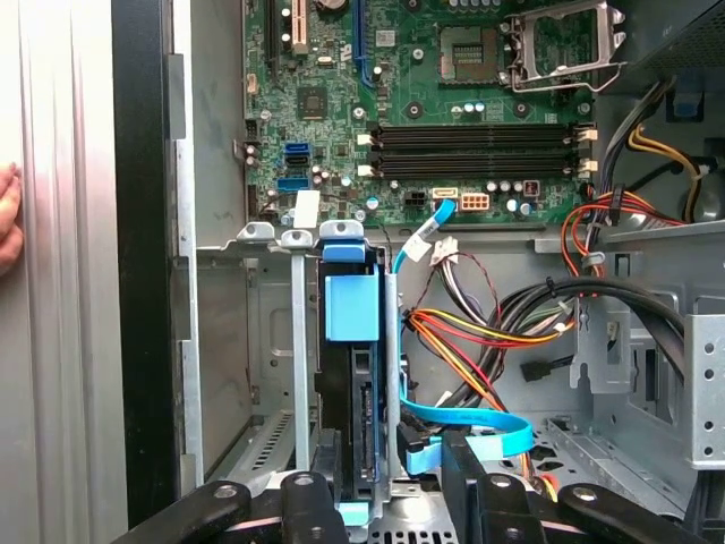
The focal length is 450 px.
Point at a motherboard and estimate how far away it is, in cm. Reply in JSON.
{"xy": [383, 107], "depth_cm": 31.3}
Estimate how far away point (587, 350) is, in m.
0.27
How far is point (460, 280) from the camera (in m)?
0.33
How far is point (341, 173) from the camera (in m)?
0.31
